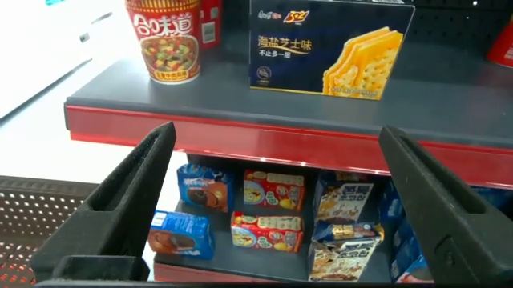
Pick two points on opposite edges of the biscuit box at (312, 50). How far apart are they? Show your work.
True size ≈ 15.0 cm
Edges: (250, 50), (398, 50)
Size in the image = 398 - 250 = 148 px
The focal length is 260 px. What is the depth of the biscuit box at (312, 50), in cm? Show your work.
Distance from the camera = focal length · true size / size in the image = 260 · 15.0 / 148 = 26.4 cm
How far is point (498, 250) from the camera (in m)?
0.066
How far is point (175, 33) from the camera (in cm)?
27.9
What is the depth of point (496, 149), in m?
0.242
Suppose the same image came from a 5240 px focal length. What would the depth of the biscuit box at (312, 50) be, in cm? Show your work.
Distance from the camera = focal length · true size / size in the image = 5240 · 15.0 / 148 = 531.1 cm
